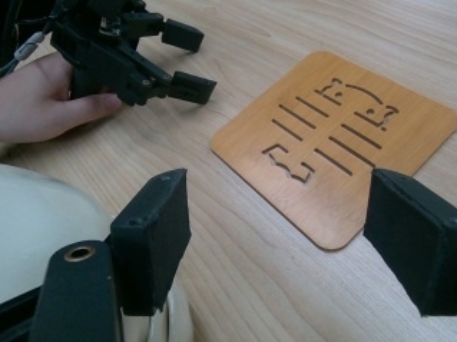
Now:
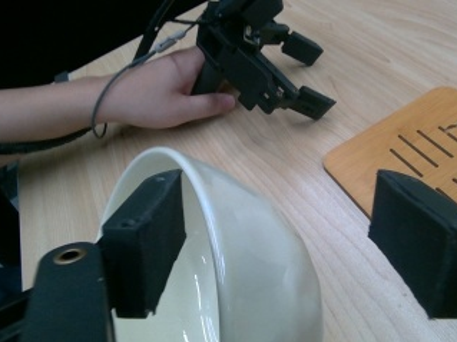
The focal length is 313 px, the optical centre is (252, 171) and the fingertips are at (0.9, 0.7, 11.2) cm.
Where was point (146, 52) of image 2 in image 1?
[8, 61]
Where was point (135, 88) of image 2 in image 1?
[0, 101]
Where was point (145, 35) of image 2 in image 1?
[4, 43]
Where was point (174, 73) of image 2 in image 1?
[40, 80]
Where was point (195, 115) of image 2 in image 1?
[76, 120]
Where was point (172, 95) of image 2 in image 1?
[44, 103]
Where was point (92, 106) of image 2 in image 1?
out of view
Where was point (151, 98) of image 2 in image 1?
[20, 109]
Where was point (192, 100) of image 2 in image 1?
[69, 105]
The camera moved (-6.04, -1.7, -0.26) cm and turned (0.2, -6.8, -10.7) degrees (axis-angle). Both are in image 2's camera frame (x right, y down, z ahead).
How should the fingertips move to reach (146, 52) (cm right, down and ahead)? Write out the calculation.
Match in image 1: (8, 61)
Lens distortion: small
With the camera's turn undone = (8, 61) rotated by (-0.2, 6.8, 10.7) degrees = (85, 34)
Parallax in x = 85 - 146 = -61 px
Pixels from centre = 85 - 252 = -167 px
Depth = (focal length * move right - pixels from centre * move ahead) / parallax = (313 * (-6.04) - (-167) * (-0.26)) / (-61) = (-1890.52 - 43.42) / (-61) = -1933.94 / (-61) = 31.7 cm
Right of the camera ≈ -10.8 cm
Down from the camera ≈ -12.2 cm
From the fingertips = (right, down, depth) - fingertips = (-10.8, -12.2, 31.7) - (0.9, 0.7, 11.2) = (-11.7, -12.9, 20.5) cm
Would closing now pinch that exact spot? no
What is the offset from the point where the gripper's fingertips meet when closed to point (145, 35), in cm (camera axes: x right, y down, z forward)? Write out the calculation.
Match in image 1: (4, 43)
Lens distortion: small
With the camera's turn undone = (4, 43) rotated by (-0.2, 6.8, 10.7) degrees = (84, 17)
Parallax in x = 84 - 145 = -61 px
Pixels from centre = 84 - 252 = -168 px
Depth = (focal length * move right - pixels from centre * move ahead) / parallax = (313 * (-6.04) - (-168) * (-0.26)) / (-61) = (-1890.52 - 43.68) / (-61) = -1934.2 / (-61) = 31.7 cm
Right of the camera ≈ -11.0 cm
Down from the camera ≈ -13.9 cm
From the fingertips = (right, down, depth) - fingertips = (-11.0, -13.9, 31.7) - (0.9, 0.7, 11.2) = (-11.9, -14.6, 20.5) cm
Would closing now pinch that exact spot? no
